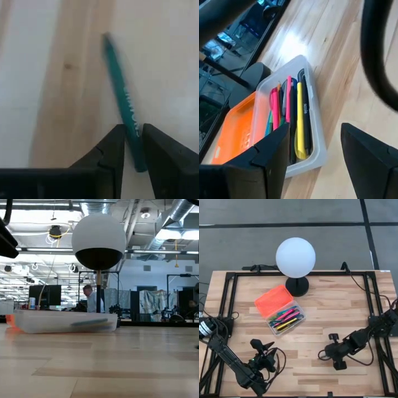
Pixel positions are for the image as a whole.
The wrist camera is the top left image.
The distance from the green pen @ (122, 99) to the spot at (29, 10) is 9.1 cm.
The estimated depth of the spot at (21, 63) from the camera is 12.7 cm.
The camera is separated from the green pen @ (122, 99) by 11.1 cm.
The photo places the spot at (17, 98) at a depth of 12.3 cm.
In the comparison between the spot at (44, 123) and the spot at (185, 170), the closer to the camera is the spot at (185, 170).
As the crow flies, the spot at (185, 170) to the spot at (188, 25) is 9.6 cm.
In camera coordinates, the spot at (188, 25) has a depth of 11.2 cm.
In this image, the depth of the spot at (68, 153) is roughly 11.3 cm.
